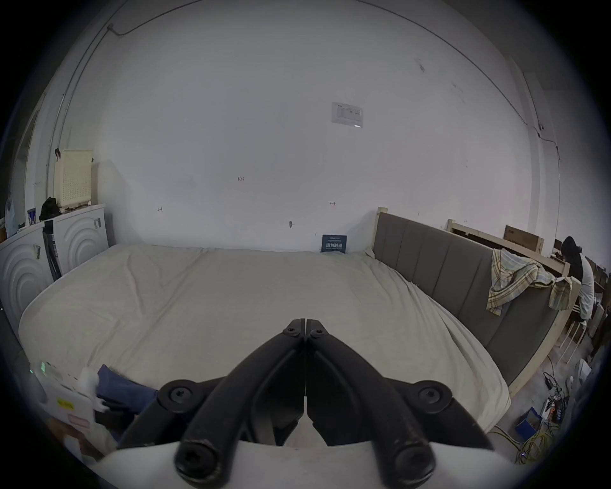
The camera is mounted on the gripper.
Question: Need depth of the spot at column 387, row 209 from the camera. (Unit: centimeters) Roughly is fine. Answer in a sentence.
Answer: Measured from the camera, the spot at column 387, row 209 is 115 cm away.

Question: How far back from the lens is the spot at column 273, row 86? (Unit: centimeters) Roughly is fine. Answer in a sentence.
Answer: Looking through the camera, the spot at column 273, row 86 is about 90 cm away.

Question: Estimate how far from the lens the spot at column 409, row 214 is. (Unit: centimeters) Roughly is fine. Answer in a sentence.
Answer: In camera coordinates, the spot at column 409, row 214 has a depth of 127 cm.

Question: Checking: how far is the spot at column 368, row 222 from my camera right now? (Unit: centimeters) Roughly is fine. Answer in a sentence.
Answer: From the viewpoint of this photo, the spot at column 368, row 222 is 125 cm away.

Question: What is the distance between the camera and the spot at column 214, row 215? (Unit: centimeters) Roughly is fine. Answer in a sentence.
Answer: The depth at the spot at column 214, row 215 is 110 cm.

